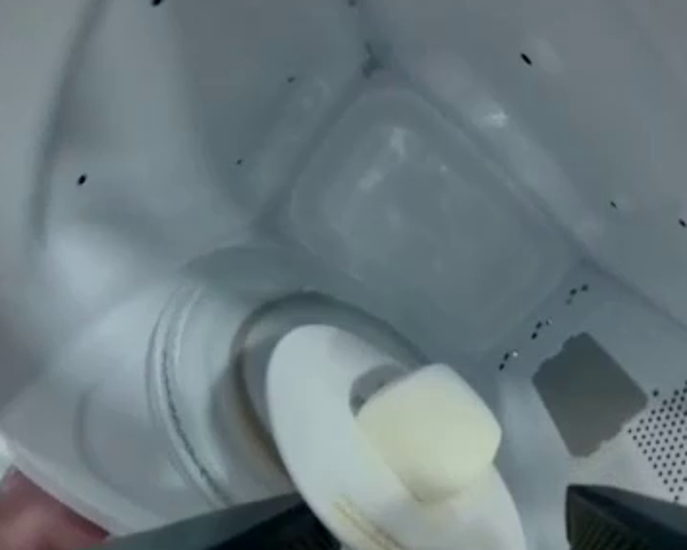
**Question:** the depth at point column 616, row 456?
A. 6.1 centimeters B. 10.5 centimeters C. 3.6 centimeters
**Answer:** B

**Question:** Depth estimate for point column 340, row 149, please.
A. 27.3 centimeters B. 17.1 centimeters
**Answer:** A

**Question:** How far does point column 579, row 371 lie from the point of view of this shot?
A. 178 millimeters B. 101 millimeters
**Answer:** A

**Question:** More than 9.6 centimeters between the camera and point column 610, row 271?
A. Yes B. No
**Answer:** A

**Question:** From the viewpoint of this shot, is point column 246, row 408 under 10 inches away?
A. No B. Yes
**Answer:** B

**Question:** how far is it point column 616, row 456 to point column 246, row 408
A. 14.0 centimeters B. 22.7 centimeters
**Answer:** B

